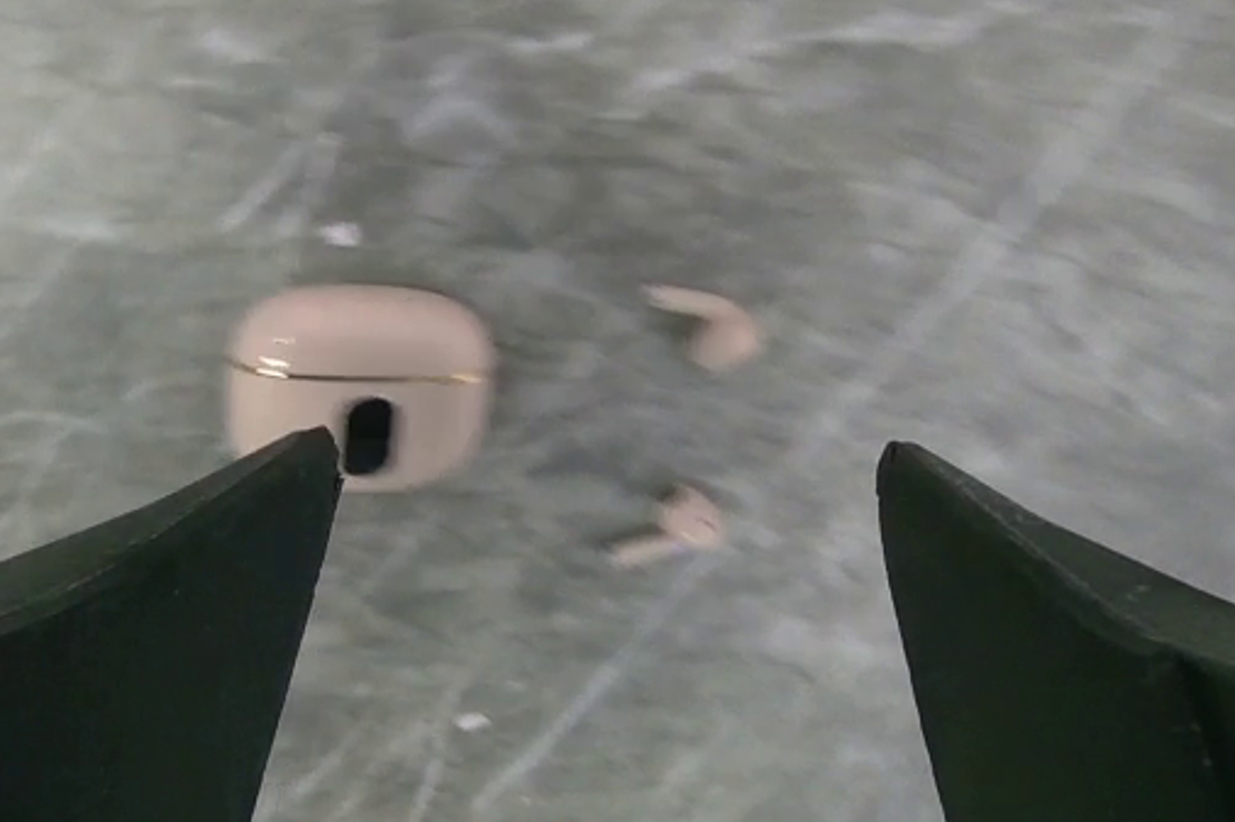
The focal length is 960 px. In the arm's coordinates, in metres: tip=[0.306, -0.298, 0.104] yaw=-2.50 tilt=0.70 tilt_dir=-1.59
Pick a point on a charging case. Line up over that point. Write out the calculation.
Charging case: at (352, 384)
Going straight down, the gripper lands at: (462, 317)
Error right in the picture ≈ -0.027 m
Error up in the picture ≈ -0.007 m
Picture right, in the arm's axes = (cos(yaw), sin(yaw)) = (cos(-2.50), sin(-2.50)) = (-0.801, -0.598)
Picture up, in the arm's axes = (-sin(yaw), cos(yaw)) = (0.598, -0.801)
Move = error right × picture right + error up × picture up = -0.027 × (-0.801, -0.598) + (-0.007) × (0.598, -0.801) = (0.017, 0.022) m
New position = tip + move = (0.306, -0.298) + (0.017, 0.022) = (0.323, -0.276) m
Distance to move = √(0.017² + 0.022²) = 0.028 m
Lined up before the move (within 0.02 m)? 0.028 ≥ 0.02, so no
